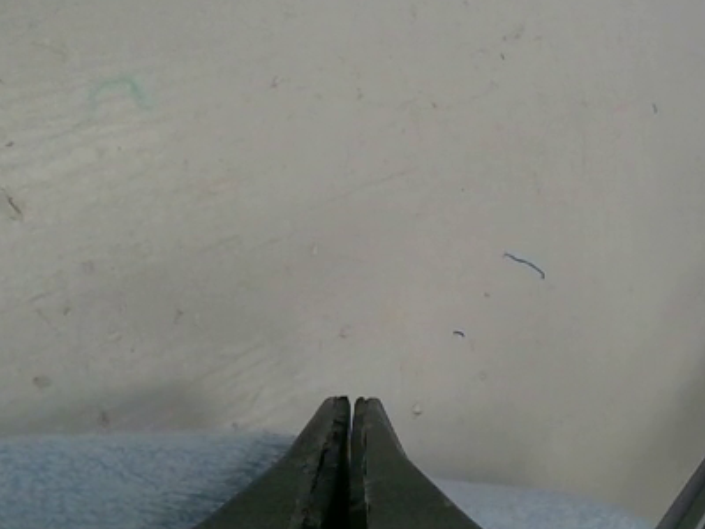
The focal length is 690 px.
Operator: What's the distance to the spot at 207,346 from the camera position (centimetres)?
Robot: 17
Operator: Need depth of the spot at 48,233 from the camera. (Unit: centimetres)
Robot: 15
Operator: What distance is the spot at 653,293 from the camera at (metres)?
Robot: 0.30
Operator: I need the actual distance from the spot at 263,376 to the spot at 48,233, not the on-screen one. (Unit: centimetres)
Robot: 6
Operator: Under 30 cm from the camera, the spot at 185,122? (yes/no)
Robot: yes
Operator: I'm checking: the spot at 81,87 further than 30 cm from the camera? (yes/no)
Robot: no
